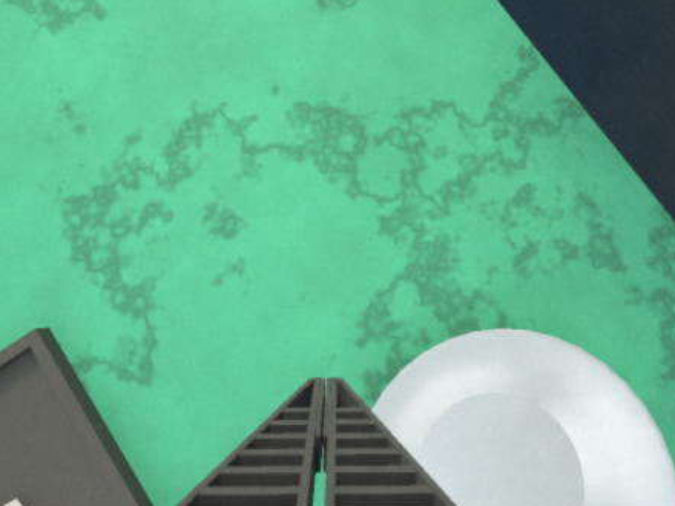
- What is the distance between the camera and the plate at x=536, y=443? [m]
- around 0.204 m
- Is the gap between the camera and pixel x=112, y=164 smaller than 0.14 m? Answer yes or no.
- no
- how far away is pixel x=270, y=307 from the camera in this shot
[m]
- around 0.220 m
